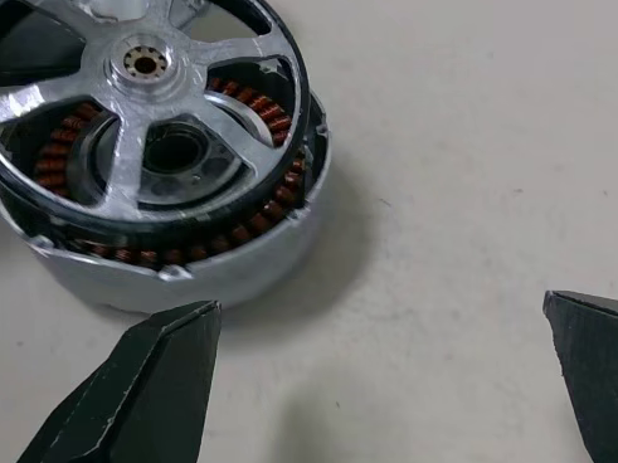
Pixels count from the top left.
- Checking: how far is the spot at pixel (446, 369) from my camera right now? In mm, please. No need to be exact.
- 143 mm
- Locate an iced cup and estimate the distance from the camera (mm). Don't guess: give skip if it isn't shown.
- skip
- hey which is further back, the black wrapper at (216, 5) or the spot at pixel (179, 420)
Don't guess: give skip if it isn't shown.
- skip
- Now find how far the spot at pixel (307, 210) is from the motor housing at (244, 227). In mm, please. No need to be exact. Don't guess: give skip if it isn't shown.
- 18 mm
